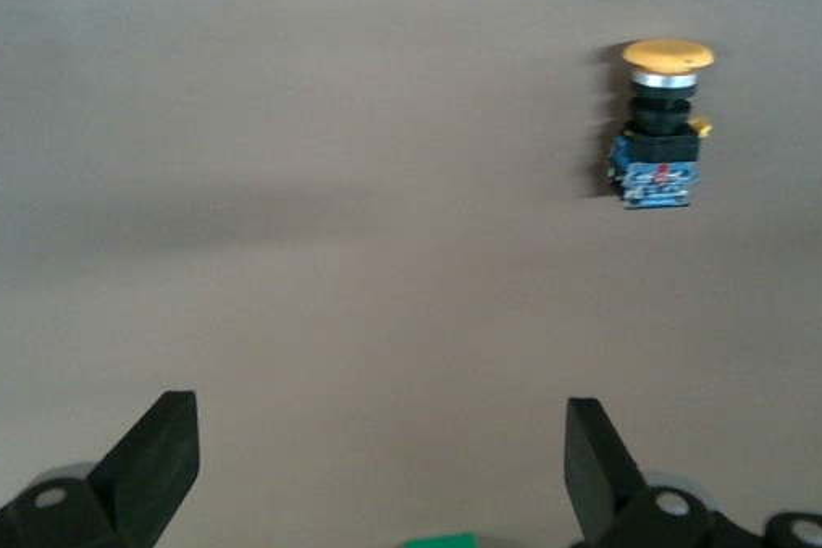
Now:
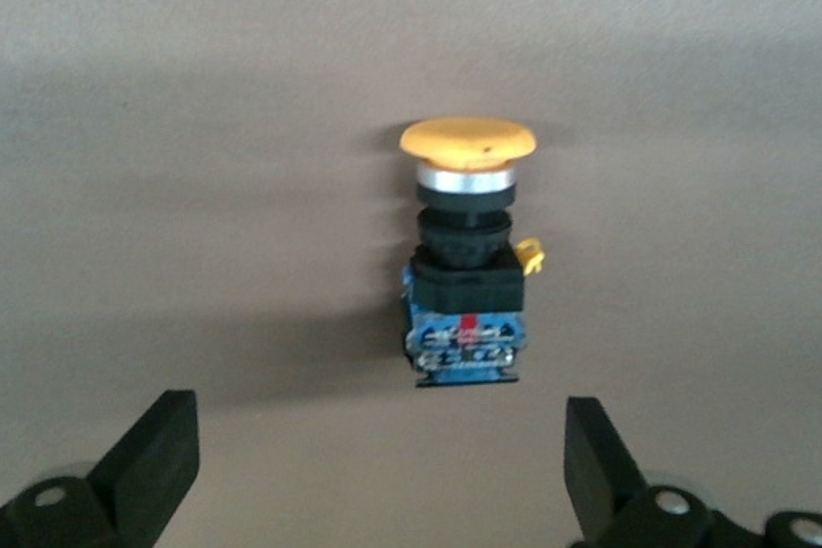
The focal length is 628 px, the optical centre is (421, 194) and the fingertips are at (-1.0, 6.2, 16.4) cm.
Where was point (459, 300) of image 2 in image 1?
[657, 155]
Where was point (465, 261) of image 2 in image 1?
[662, 130]
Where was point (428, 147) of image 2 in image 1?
[646, 60]
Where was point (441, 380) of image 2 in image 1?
[642, 205]
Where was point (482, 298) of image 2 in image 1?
[672, 153]
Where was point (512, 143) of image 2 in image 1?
[699, 56]
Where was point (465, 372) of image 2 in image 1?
[657, 199]
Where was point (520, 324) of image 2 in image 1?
[694, 169]
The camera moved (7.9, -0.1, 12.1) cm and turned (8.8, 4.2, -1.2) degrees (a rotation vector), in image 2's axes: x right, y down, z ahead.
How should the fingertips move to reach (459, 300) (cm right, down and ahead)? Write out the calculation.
Match in image 1: (657, 155)
Lens distortion: small
Corrected for the turn = (657, 155) rotated by (-8.8, -4.2, 1.2) degrees = (606, 256)
Disparity in x = 606 - 459 = 147 px
Pixels from centre = 606 - 421 = 185 px
Depth = (focal length * move right - pixels from centre * move ahead) / disparity = (628 * 7.9 - 185 * 12.1) / 147 = (4961.2 - 2238.5) / 147 = 2722.7 / 147 = 18.5 cm
Right of the camera = (x - centre x) * depth / focal length = (459 - 421) * 18.5 / 628 = 1.1 cm
Down from the camera = (y - centre y) * depth / focal length = (300 - 194) * 18.5 / 628 = 3.1 cm
Offset = (right, down, depth) - fingertips = (1.1, 3.1, 18.5) - (-1.0, 6.2, 16.4) = (2.1, -3.1, 2.1) cm
Between the fingers? no
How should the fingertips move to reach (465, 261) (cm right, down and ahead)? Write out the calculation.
Match in image 1: (662, 130)
Lens distortion: small
Corrected for the turn = (662, 130) rotated by (-8.8, -4.2, 1.2) degrees = (610, 232)
Disparity in x = 610 - 465 = 145 px
Pixels from centre = 610 - 421 = 189 px
Depth = (focal length * move right - pixels from centre * move ahead) / disparity = (628 * 7.9 - 189 * 12.1) / 145 = (4961.2 - 2286.9) / 145 = 2674.3 / 145 = 18.4 cm
Right of the camera = (x - centre x) * depth / focal length = (465 - 421) * 18.4 / 628 = 1.3 cm
Down from the camera = (y - centre y) * depth / focal length = (261 - 194) * 18.4 / 628 = 2.0 cm
Offset = (right, down, depth) - fingertips = (1.3, 2.0, 18.4) - (-1.0, 6.2, 16.4) = (2.3, -4.2, 2.0) cm
Between the fingers? no
